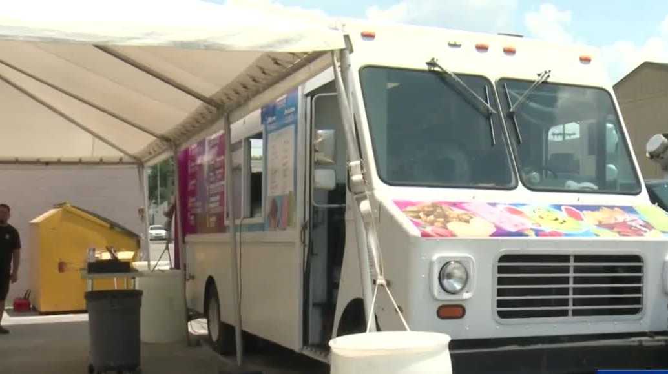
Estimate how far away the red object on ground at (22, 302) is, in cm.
1381.2
